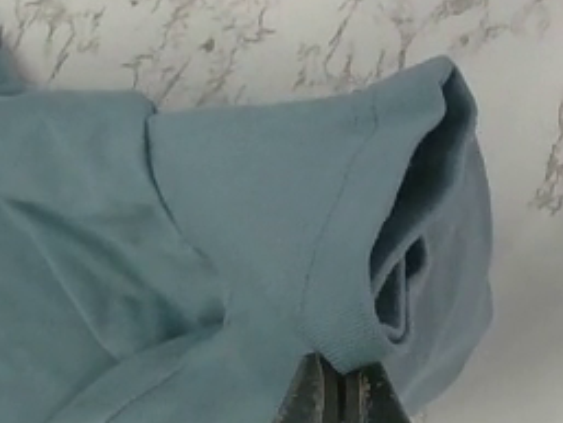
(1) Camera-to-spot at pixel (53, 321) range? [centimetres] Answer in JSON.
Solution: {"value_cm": 35.7}
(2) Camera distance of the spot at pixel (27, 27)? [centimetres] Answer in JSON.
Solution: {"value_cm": 37.5}
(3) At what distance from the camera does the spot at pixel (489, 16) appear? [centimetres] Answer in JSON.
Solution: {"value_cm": 35.6}
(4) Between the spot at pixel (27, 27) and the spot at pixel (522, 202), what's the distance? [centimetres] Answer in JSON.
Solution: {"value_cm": 22.0}
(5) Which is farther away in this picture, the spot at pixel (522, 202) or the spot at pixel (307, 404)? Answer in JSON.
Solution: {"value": "spot at pixel (522, 202)"}
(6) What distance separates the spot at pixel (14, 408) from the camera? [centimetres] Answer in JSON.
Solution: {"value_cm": 35.4}
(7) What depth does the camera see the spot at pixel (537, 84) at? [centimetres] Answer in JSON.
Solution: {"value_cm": 35.1}
